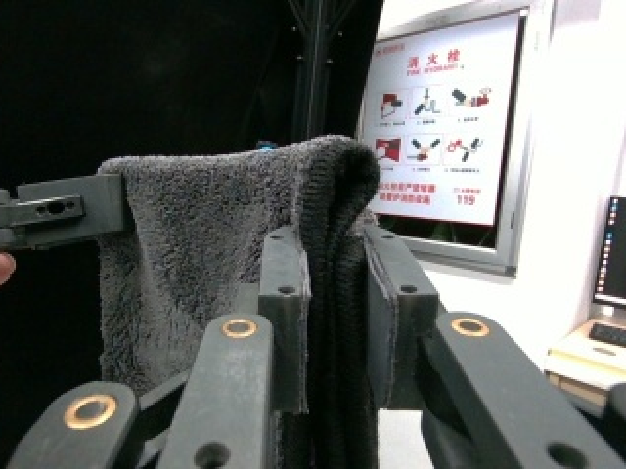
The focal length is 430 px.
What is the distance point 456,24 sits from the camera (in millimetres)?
1290

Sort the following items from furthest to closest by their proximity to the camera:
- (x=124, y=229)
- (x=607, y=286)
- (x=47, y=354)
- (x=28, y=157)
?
(x=607, y=286) > (x=47, y=354) > (x=28, y=157) > (x=124, y=229)

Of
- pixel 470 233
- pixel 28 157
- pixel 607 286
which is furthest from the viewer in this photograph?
pixel 607 286

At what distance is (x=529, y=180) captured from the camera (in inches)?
46.43

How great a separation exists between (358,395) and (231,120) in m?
1.264

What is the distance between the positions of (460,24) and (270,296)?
1436 mm

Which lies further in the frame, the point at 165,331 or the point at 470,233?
the point at 470,233

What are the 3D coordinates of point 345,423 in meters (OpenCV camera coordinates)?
(0.007, 0.042, 0.095)

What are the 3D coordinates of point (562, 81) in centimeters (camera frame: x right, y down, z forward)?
(66.8, -41.2, 116.9)

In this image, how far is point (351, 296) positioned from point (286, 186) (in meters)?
0.037

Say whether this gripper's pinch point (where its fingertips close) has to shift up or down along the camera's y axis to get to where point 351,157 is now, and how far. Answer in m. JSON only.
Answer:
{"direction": "up", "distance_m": 0.025}

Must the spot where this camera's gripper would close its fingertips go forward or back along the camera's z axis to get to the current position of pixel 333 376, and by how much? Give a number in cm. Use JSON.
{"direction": "back", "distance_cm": 1.9}

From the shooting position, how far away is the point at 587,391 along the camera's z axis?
1.102 metres

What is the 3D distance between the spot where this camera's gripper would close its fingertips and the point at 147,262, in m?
0.098

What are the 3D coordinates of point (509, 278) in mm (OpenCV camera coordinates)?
(553, 124, 1227)

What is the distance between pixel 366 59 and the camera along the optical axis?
51.08 inches

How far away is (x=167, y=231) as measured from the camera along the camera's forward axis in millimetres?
168

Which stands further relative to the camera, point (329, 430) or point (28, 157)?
point (28, 157)

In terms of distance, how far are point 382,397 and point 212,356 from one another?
0.126 ft

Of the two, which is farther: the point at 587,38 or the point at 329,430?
the point at 587,38

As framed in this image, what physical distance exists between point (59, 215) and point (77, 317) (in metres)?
1.078

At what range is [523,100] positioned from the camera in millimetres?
1182

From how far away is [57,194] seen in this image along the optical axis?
0.530 feet

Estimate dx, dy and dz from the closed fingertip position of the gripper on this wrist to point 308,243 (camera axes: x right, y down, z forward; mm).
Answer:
(-4, -4, -15)

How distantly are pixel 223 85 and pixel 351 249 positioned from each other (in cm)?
123.6

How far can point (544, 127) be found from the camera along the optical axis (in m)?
1.174

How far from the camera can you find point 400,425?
1.422m
